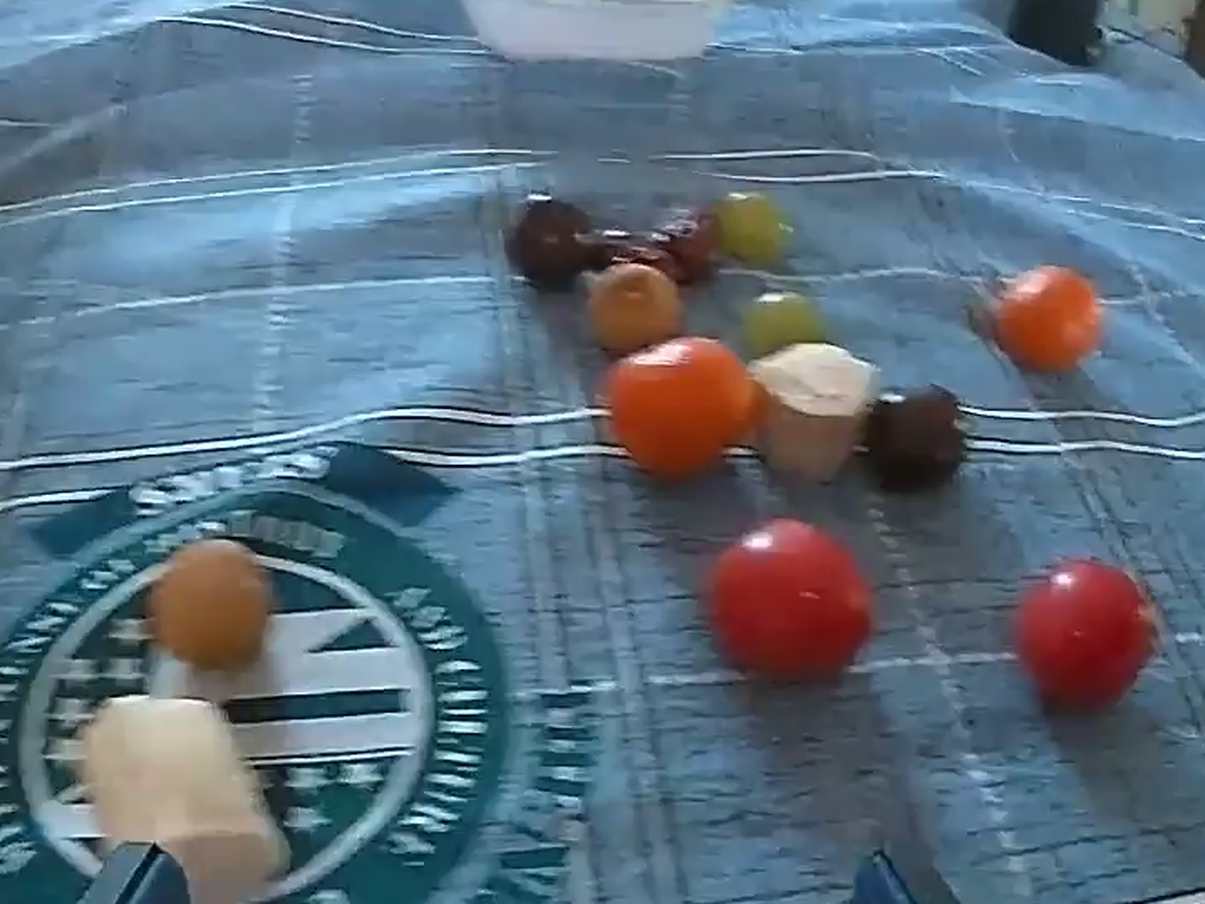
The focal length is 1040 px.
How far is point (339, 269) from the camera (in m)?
0.311
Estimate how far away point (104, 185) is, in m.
0.352
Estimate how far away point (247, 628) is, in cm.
20.5
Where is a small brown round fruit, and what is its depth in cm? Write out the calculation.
Location: (210, 599)
Edge pixels: (210, 539), (210, 670)
Apparent size = 670 - 539 = 131 px
Physical size ≈ 2.7 cm
Depth = focal length · physical size / apparent size = 1040 · 2.7 / 131 = 21.4 cm
